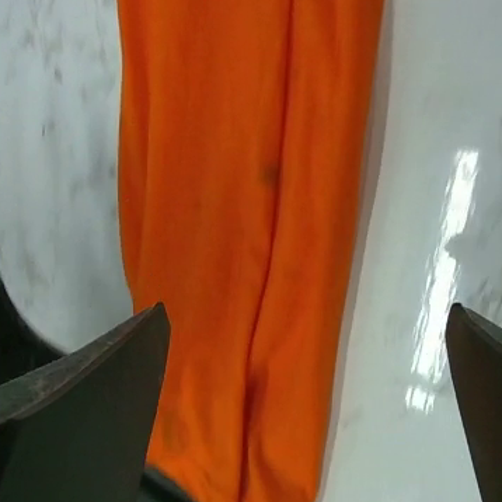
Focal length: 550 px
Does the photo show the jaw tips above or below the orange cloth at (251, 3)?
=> below
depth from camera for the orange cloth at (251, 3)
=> 25.0 centimetres
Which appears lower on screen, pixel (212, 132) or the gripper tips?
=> the gripper tips
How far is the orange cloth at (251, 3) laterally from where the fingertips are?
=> 2.5 centimetres to the left
